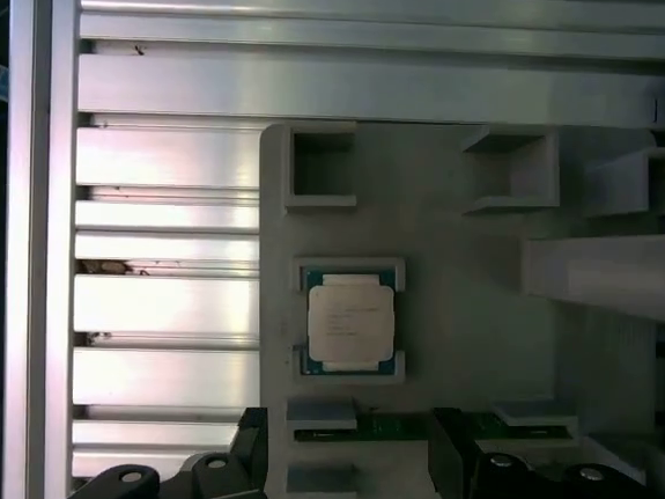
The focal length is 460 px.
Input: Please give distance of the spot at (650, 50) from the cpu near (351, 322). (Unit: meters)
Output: 0.226 m
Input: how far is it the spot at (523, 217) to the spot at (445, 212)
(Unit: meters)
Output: 0.043 m
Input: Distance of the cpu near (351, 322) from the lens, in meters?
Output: 0.231 m
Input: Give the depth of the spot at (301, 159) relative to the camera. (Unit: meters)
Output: 0.241 m
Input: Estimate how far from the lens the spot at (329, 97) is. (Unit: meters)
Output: 0.249 m
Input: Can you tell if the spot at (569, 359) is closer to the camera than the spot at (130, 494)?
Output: no
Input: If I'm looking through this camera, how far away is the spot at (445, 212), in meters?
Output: 0.247 m
